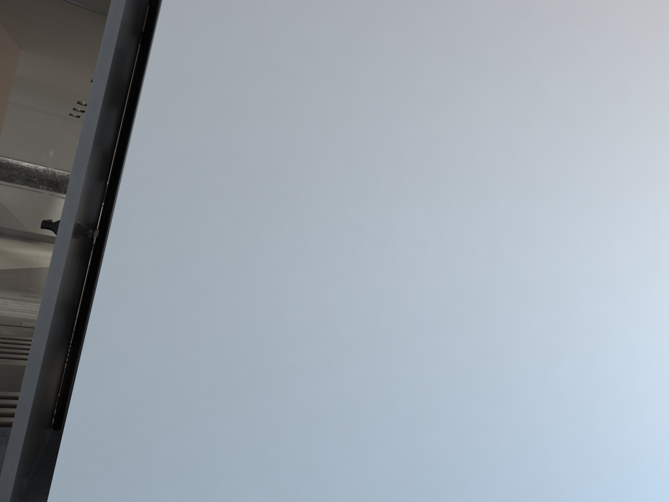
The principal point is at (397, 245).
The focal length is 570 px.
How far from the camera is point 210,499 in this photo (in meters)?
1.45

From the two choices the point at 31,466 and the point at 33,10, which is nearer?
the point at 31,466

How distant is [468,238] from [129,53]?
1.63m

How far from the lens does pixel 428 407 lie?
5.57ft

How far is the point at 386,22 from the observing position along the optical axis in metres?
1.57

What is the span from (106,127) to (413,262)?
4.28 feet

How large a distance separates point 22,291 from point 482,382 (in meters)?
5.70

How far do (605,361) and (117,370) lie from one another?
1.51 m

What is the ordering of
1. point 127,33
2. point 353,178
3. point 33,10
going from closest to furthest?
1. point 353,178
2. point 127,33
3. point 33,10

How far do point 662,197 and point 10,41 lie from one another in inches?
257

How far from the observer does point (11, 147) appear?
1119 cm

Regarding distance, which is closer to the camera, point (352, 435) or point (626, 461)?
point (352, 435)

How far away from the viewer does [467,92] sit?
1685mm

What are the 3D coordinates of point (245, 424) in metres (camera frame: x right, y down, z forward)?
(-0.39, 0.46, 1.48)

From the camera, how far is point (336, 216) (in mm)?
1544

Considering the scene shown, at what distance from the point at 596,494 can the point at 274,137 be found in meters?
1.60

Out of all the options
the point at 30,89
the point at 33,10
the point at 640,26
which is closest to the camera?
the point at 640,26

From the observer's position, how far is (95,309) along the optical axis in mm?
1321

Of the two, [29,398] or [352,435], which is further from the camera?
[29,398]

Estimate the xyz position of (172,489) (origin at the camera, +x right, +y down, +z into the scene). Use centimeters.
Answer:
(-56, 60, 141)

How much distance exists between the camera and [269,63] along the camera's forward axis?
145cm

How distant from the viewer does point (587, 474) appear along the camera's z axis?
1.97 meters

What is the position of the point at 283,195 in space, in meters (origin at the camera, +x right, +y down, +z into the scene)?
(-0.30, -0.13, 1.48)
